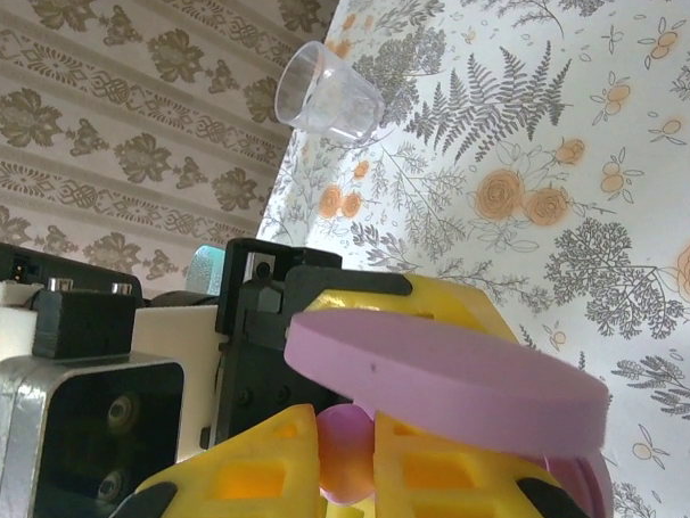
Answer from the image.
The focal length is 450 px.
Q1. quick q: the raised lid seen at (440, 376) farther from cam than the spot at (1, 347)? Yes or no?
A1. No.

Q2. the depth at the spot at (450, 466) in cm? Roughly is fine.
A2. 7 centimetres or so.

Q3. camera to the spot at (456, 371) distance pls
In cm, please. Roughly is fine.
A3. The camera is 6 centimetres from the spot at (456, 371).

Q4. I want to know how far the spot at (436, 273) is from the camera. In cm, please. Roughly is fine.
A4. Maybe 37 centimetres.

